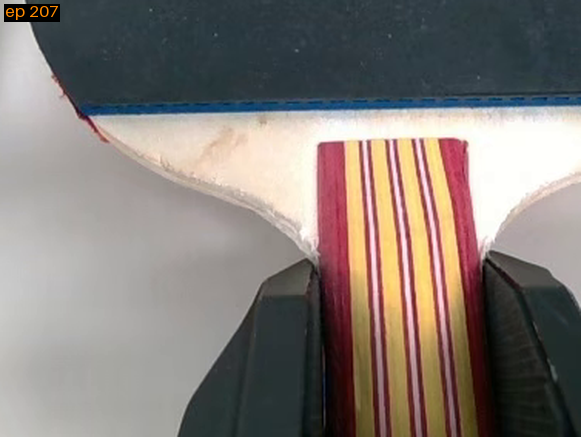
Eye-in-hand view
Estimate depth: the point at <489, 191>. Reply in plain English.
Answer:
In camera coordinates, the point at <489, 191> has a depth of 9.6 cm.
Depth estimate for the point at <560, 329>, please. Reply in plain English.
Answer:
The camera is separated from the point at <560, 329> by 6.7 cm.
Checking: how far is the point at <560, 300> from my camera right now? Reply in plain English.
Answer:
In camera coordinates, the point at <560, 300> has a depth of 7.0 cm.
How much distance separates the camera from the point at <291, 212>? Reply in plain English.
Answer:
In camera coordinates, the point at <291, 212> has a depth of 9.8 cm.
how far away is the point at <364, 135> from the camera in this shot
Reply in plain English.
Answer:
From the lens, the point at <364, 135> is about 10.2 cm away.
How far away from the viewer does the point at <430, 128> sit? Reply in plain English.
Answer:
The range from the camera to the point at <430, 128> is 10.2 cm.
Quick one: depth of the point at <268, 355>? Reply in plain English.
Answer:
The camera's distance to the point at <268, 355> comes out to 6.8 cm.
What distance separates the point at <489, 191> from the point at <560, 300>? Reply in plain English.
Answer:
The Euclidean distance from the point at <489, 191> to the point at <560, 300> measures 3.0 cm.
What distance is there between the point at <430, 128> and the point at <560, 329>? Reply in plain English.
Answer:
Measured in 3D, the distance from the point at <430, 128> to the point at <560, 329> is 4.5 cm.
